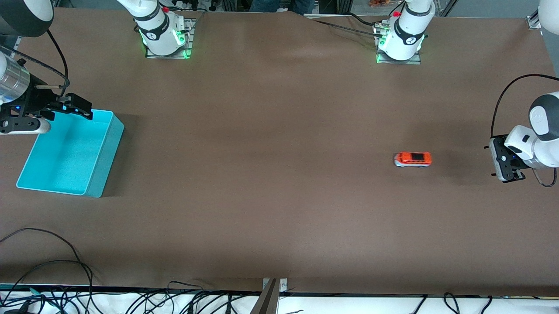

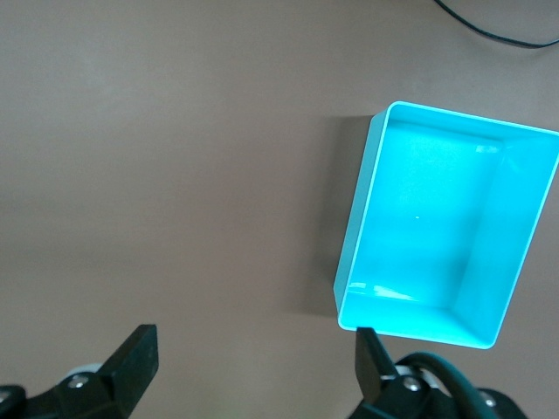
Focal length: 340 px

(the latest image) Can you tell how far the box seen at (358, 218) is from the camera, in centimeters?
Looks like 47.7 cm.
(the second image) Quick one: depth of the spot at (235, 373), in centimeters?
Roughly 61.0 cm.
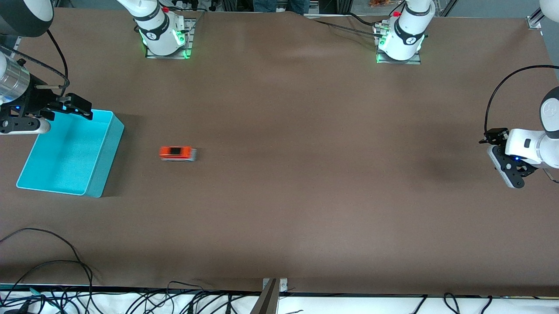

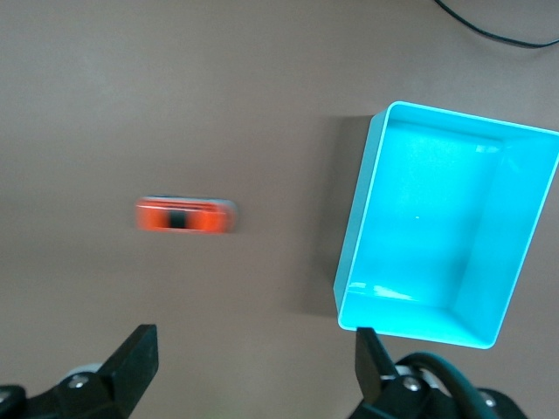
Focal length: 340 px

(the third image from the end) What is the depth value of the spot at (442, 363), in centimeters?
10.9 cm or so.
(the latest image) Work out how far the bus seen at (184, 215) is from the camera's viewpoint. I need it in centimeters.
Looks like 52.4 cm.
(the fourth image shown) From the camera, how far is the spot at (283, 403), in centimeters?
The spot at (283, 403) sits about 62.6 cm away.
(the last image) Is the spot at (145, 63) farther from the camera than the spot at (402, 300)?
Nope
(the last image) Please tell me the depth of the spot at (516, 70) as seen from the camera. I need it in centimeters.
Close to 51.3 cm.
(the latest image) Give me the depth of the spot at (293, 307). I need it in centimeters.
It's 58.5 cm away.
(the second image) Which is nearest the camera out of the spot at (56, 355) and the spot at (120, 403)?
Should be the spot at (120, 403).
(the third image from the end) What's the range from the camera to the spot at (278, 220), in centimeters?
Roughly 55.2 cm.
